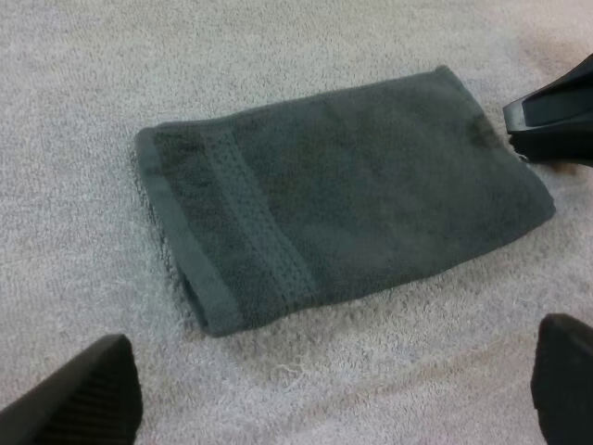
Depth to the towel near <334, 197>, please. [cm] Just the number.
35.1
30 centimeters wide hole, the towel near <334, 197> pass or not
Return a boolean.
True
